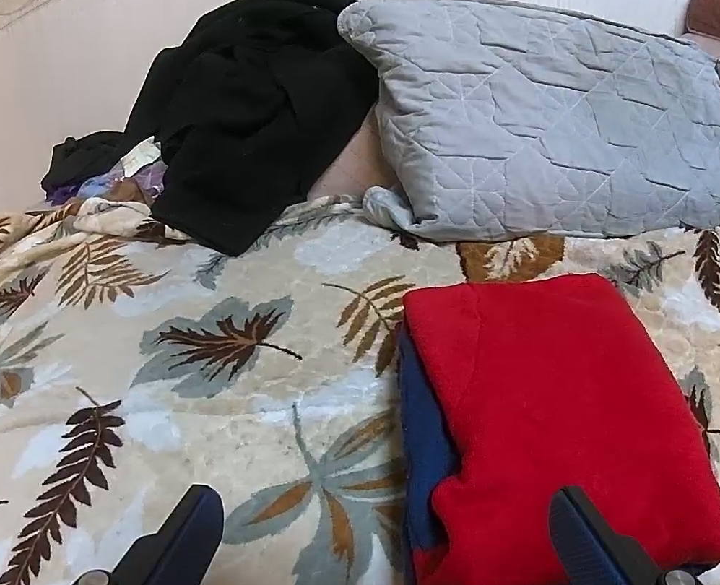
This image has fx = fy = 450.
Ranking the surface at (358, 293) and the crumpled black clothes seen at (254, 102) by distance from the camera, which comes out farther?
The crumpled black clothes seen at (254, 102)
need distance the surface at (296, 568) to the crumpled black clothes seen at (254, 102)
0.556 meters
I want to know how far the surface at (167, 51) is from the surface at (497, 99).
0.611 meters
Length of the straight line joining the surface at (358, 293) and the surface at (552, 158)?
0.276 meters
What's the depth of the surface at (552, 158) in this frame?
0.467 meters
